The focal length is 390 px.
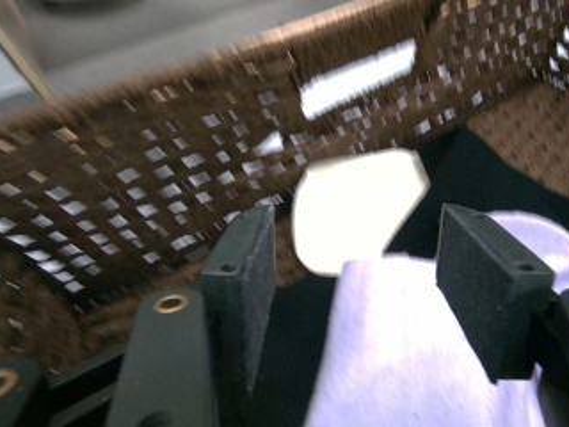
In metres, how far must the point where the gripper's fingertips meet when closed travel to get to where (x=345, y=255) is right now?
0.10

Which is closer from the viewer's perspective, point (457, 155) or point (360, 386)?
point (360, 386)

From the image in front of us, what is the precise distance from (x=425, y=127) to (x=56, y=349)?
0.24m

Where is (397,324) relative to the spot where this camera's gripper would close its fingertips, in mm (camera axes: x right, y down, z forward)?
(31, 42, 54)

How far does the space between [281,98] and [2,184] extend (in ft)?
0.39

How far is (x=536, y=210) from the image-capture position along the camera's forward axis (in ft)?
0.63

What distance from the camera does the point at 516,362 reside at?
70 mm

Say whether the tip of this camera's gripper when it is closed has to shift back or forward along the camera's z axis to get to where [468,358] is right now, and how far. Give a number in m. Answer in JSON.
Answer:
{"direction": "forward", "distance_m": 0.047}

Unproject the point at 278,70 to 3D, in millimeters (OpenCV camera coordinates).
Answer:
(-3, -65, 175)

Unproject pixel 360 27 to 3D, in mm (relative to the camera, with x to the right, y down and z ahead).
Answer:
(36, -88, 180)

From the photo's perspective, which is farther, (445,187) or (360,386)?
(445,187)

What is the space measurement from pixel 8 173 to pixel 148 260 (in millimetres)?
86

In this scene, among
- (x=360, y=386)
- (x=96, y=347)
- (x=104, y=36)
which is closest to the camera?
(x=360, y=386)

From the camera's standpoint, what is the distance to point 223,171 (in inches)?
7.85

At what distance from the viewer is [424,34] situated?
204mm

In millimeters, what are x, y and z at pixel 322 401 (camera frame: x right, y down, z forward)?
(16, 78, 159)

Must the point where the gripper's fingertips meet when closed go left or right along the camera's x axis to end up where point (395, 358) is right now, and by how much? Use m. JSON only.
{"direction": "right", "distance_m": 0.028}

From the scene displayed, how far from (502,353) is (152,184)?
15.9 centimetres

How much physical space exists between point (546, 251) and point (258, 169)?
15.1cm

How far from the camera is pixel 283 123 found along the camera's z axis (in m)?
0.20

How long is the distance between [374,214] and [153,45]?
4.730 ft

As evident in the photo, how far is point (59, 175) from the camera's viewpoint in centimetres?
16.0

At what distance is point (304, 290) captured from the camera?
0.660ft

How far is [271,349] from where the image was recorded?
0.18 meters

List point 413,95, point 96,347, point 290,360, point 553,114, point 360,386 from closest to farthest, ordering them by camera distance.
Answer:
point 360,386
point 290,360
point 96,347
point 413,95
point 553,114

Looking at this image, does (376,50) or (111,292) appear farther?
(111,292)

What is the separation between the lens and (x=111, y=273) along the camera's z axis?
0.702 feet
